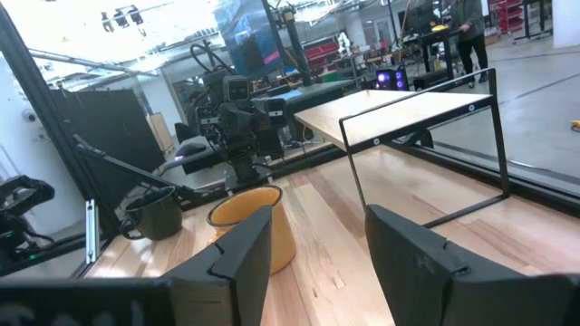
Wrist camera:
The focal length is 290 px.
Input: Which object has the greater depth, the spot at pixel column 344, row 111 or the spot at pixel column 213, row 153?
Output: the spot at pixel column 213, row 153
Input: How long would a straight line from the spot at pixel column 344, row 111 to the spot at pixel column 261, row 64 be?
Output: roughly 65.6 cm
Input: Roughly how far is the spot at pixel column 213, row 153 from the spot at pixel column 524, row 232 in the actual scene?
Output: roughly 94.1 cm
Input: Assess if the spot at pixel column 524, row 232 is at a larger distance from the camera than the spot at pixel column 26, row 237. Return a boolean.
Output: false
